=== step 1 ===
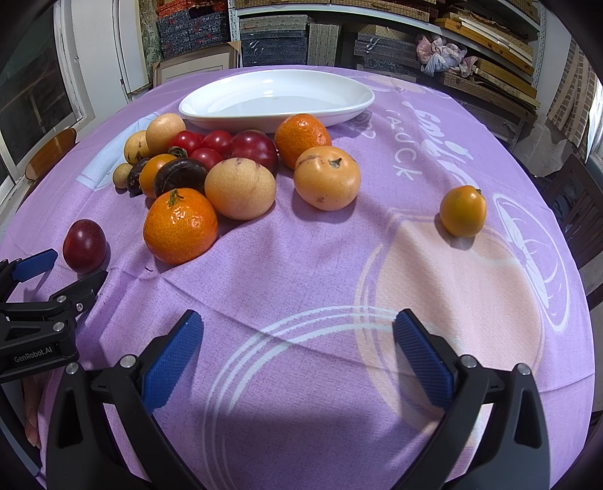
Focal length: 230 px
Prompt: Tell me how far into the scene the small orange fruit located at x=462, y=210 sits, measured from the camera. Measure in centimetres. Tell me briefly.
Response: 12.7 centimeters from the camera.

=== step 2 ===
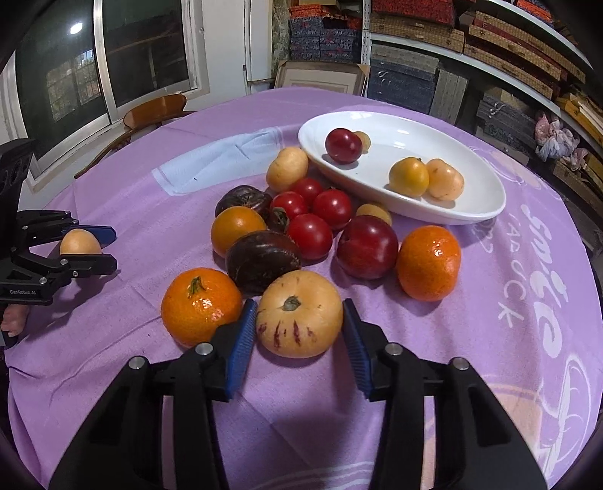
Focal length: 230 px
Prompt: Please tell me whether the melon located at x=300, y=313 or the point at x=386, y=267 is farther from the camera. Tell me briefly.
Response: The point at x=386, y=267 is further away.

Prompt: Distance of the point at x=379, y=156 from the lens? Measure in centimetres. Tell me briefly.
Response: About 26.1 centimeters.

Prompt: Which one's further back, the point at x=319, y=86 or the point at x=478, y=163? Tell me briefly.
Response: The point at x=319, y=86, it's more distant.

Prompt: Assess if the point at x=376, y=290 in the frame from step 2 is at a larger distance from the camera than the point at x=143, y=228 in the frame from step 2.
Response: No.

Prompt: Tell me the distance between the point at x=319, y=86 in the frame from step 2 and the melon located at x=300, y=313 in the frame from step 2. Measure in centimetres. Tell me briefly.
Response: Around 150.8 centimeters, point to point.

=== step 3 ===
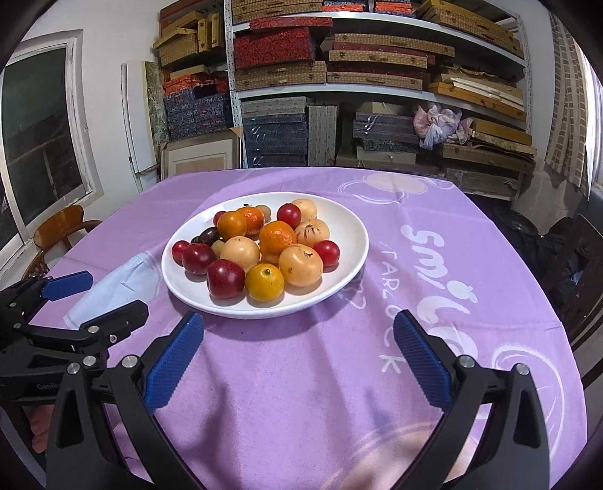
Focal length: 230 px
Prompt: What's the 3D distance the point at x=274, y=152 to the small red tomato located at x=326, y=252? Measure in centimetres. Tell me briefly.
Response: 126.4 centimeters or so.

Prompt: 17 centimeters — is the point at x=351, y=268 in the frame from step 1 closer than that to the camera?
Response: Yes.

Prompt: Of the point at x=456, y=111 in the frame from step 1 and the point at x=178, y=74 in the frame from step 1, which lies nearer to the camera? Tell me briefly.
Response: The point at x=456, y=111 in the frame from step 1, it seems.

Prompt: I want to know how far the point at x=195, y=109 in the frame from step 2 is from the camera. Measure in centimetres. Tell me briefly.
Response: Estimated at 111.2 centimeters.

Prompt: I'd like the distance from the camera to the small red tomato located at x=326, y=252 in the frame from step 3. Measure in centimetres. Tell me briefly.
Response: About 25.0 centimeters from the camera.

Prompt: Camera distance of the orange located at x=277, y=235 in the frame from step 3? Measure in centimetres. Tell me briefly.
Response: It's 25.4 centimeters away.

